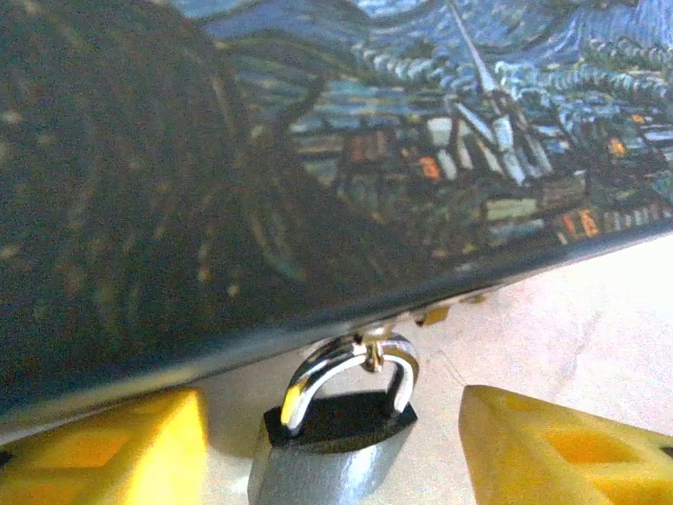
Q1. Compare the depth of the spot at (207, 384) and the spot at (639, 416); which is closer to the camera? Tell me briefly.
A1. The spot at (207, 384), by the look of it.

Q2. Give me the depth of the spot at (509, 290). Tell me briefly.
A2. 142 mm or so.

Q3. How far away does the spot at (326, 487) sit from the point where this was shot? Tell me briefly.
A3. Approximately 81 mm.

Q4. Which is the closer of the two, the spot at (267, 478) or the spot at (555, 208)? Tell me briefly.
A4. Should be the spot at (555, 208).

Q5. Could you estimate how far the spot at (324, 356) is from the camera? Tell me briefly.
A5. Depth: 69 mm.

Q6. Tell me how far it is between the spot at (639, 416) and the spot at (555, 208). Tell me briefly.
A6. Close to 140 mm.

Q7. Next, the distance between the spot at (267, 478) and the spot at (324, 356). Tell me briefly.
A7. Estimated: 29 mm.

